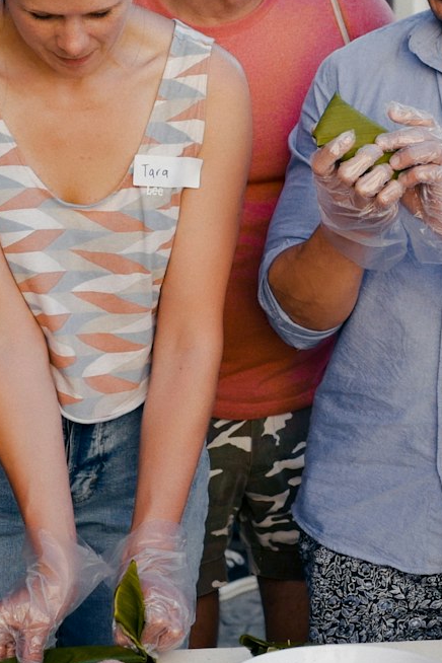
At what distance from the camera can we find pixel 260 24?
100 inches

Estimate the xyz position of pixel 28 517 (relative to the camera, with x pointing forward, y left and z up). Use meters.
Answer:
(2.08, 0.25, -0.24)

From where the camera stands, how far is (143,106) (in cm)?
211

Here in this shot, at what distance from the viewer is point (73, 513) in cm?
219

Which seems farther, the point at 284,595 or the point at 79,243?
the point at 284,595

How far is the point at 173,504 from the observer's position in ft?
7.01

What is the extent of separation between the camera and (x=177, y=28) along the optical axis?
2.18 metres

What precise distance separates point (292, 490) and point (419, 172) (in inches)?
34.8

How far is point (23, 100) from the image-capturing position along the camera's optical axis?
210cm

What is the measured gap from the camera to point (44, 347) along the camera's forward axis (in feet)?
7.00

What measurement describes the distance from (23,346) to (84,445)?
7.3 inches

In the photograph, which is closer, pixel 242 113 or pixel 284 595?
pixel 242 113

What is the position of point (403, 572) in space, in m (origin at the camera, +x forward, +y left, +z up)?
(2.16, -0.24, -0.32)

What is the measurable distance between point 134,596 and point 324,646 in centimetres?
27

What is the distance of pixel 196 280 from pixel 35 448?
1.01 ft

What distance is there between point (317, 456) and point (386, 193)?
46 cm

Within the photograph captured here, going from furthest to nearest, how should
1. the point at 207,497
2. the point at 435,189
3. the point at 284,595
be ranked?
1. the point at 284,595
2. the point at 207,497
3. the point at 435,189

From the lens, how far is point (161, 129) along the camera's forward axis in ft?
6.90

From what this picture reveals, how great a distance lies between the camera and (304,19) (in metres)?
2.58

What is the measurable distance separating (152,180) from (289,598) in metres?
1.04

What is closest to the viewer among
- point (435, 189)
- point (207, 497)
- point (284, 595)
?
point (435, 189)

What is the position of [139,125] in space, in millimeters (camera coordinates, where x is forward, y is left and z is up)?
(2103, 108, 273)
